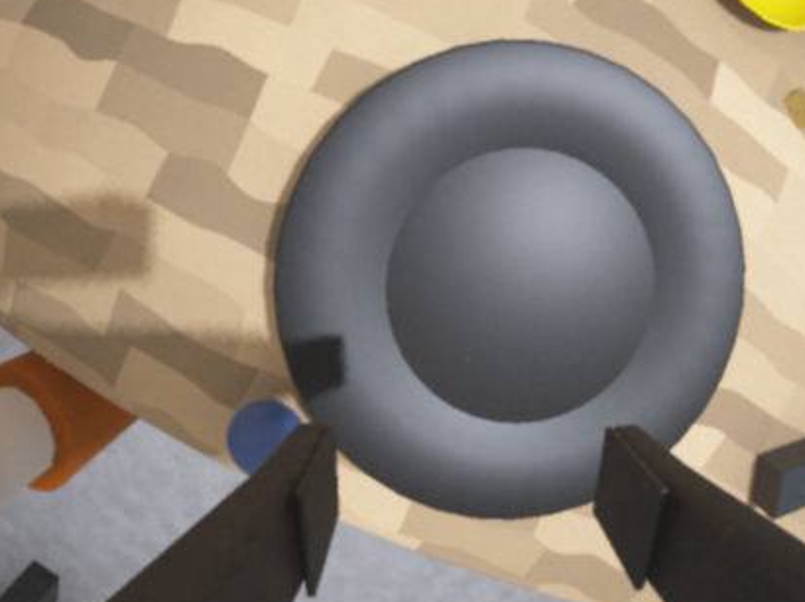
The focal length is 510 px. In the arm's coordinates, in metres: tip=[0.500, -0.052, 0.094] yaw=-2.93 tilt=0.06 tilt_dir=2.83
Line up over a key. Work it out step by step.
Key: pixel (804, 107)
Where the gripper would land: (428, 314)
Gap right in the image ≈ 0.242 m
Gap up in the image ≈ 0.139 m
Image right, in the arm's axes = (cos(yaw), sin(yaw)) = (cos(-2.93), sin(-2.93)) = (-0.978, -0.210)
Image up, in the arm's axes = (-sin(yaw), cos(yaw)) = (0.210, -0.978)
Move = gap right × image right + gap up × image up = 0.242 × (-0.978, -0.210) + 0.139 × (0.210, -0.978) = (-0.207, -0.187) m
Target = tip + move = (0.500, -0.052) + (-0.207, -0.187) = (0.293, -0.239) m
Distance to move = √((-0.207)² + (-0.187)²) = 0.279 m
Lined up before the move (within 0.02 m)? 0.279 ≥ 0.02, so no
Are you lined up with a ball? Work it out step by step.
Ball: pixel (258, 431)
Where the gripper would land: (428, 314)
Gap right in the image ≈ -0.083 m
Gap up in the image ≈ -0.052 m
Image right, in the arm's axes = (cos(yaw), sin(yaw)) = (cos(-2.93), sin(-2.93)) = (-0.978, -0.210)
Image up, in the arm's axes = (-sin(yaw), cos(yaw)) = (0.210, -0.978)
Move = gap right × image right + gap up × image up = -0.083 × (-0.978, -0.210) + (-0.052) × (0.210, -0.978) = (0.070, 0.068) m
Target = tip + move = (0.500, -0.052) + (0.070, 0.068) = (0.570, 0.016) m
Distance to move = √(0.070² + 0.068²) = 0.098 m
Lined up (within 0.02 m)? 0.098 ≥ 0.02, so no
